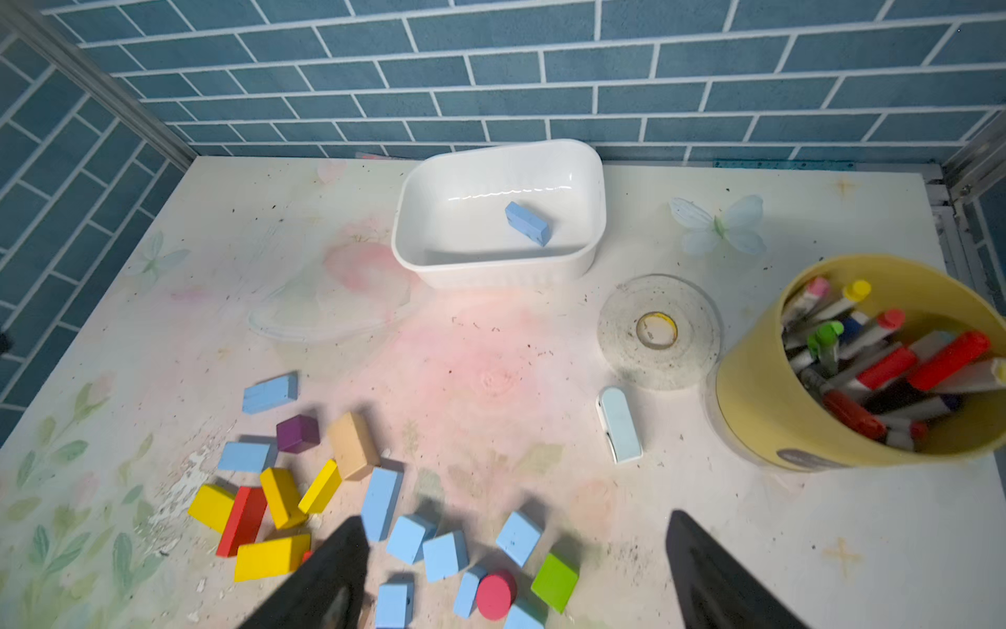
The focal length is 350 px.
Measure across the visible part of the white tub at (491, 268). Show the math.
Actual size ≈ 17.5 cm
Edges: (492, 147), (504, 286)
Apparent size = sqrt((504 - 492)^2 + (286 - 147)^2) = 140 px
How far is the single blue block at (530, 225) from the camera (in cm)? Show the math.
Actual size ≈ 7.0 cm
Edges: (505, 207), (549, 239)
Apparent size = sqrt((549 - 505)^2 + (239 - 207)^2) = 54 px
Depth = focal length * actual size / apparent size = 350 * 7.0 / 54 = 45.4 cm
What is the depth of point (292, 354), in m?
0.464
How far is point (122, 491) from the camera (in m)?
0.429
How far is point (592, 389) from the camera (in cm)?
37.8
